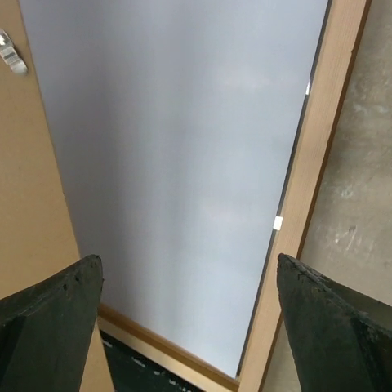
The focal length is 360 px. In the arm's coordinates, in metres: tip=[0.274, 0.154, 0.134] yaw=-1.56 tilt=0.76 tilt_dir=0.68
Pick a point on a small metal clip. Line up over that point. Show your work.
Small metal clip: pixel (6, 50)
Going straight down, the gripper lands at: (275, 202)
Offset right in the picture ≈ -0.102 m
Offset up in the picture ≈ 0.091 m
Picture right, in the arm's axes = (cos(yaw), sin(yaw)) = (cos(-1.56), sin(-1.56)) = (0.011, -1.000)
Picture up, in the arm's axes = (-sin(yaw), cos(yaw)) = (1.000, 0.011)
Move = offset right × picture right + offset up × picture up = -0.102 × (0.011, -1.000) + 0.091 × (1.000, 0.011) = (0.090, 0.103) m
New position = tip + move = (0.274, 0.154) + (0.090, 0.103) = (0.364, 0.257) m
Distance to move = √(0.090² + 0.103²) = 0.137 m
Already lined up (within 0.02 m)? 0.137 ≥ 0.02, so no
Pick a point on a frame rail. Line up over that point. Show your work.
Frame rail: pixel (318, 163)
Going straight down, the gripper lands at: (275, 202)
Offset right in the picture ≈ 0.029 m
Offset up in the picture ≈ 0.032 m
Picture right, in the arm's axes = (cos(yaw), sin(yaw)) = (cos(-1.56), sin(-1.56)) = (0.011, -1.000)
Picture up, in the arm's axes = (-sin(yaw), cos(yaw)) = (1.000, 0.011)
Move = offset right × picture right + offset up × picture up = 0.029 × (0.011, -1.000) + 0.032 × (1.000, 0.011) = (0.032, -0.029) m
New position = tip + move = (0.274, 0.154) + (0.032, -0.029) = (0.306, 0.125) m
Distance to move = √(0.032² + (-0.029)²) = 0.043 m
Already lined up (within 0.02 m)? 0.043 ≥ 0.02, so no
